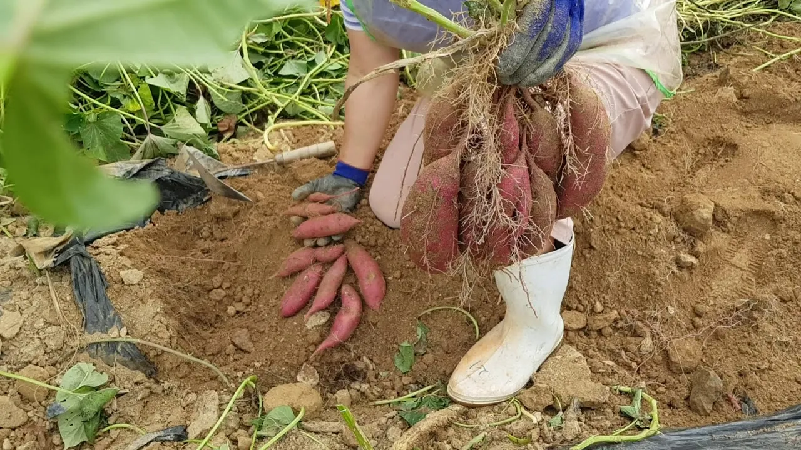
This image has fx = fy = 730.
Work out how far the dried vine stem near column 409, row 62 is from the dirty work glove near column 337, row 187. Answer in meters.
0.57 m.
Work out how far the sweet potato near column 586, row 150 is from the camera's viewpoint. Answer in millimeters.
947 mm.
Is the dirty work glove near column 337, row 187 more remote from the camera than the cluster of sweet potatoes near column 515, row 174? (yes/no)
Yes.
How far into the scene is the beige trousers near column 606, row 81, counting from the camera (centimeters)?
119 cm.
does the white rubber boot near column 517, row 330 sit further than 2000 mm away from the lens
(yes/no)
No.
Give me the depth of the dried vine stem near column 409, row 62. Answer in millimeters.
844 mm.
